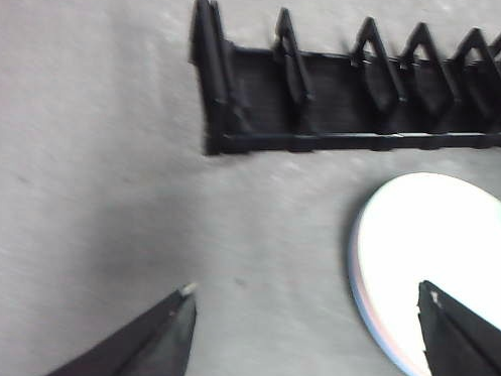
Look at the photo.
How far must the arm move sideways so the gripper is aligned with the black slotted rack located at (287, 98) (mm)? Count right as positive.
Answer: -21
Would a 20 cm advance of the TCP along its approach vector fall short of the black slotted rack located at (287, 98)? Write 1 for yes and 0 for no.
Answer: 1
